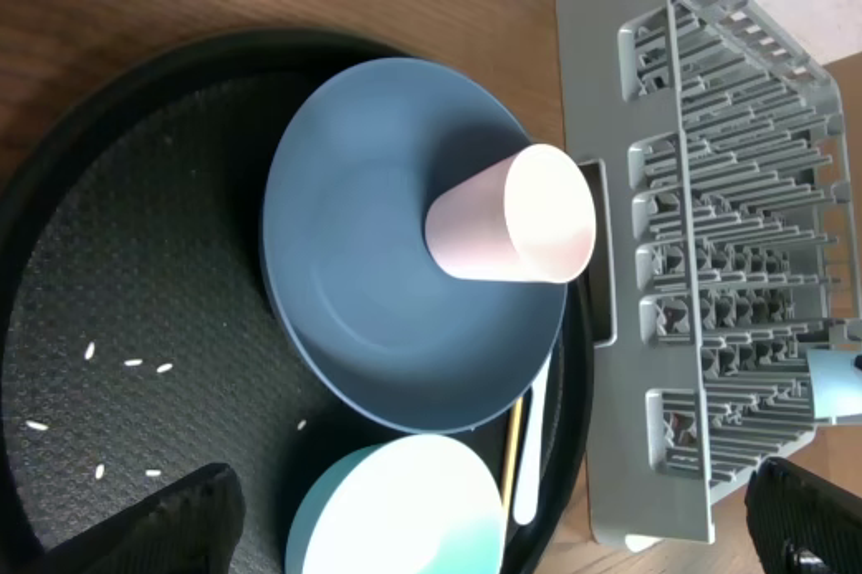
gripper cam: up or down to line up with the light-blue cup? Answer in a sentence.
It's down.
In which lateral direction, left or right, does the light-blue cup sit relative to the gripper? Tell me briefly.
Left!
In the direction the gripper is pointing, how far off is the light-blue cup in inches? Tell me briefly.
About 5.8 in, forward only.
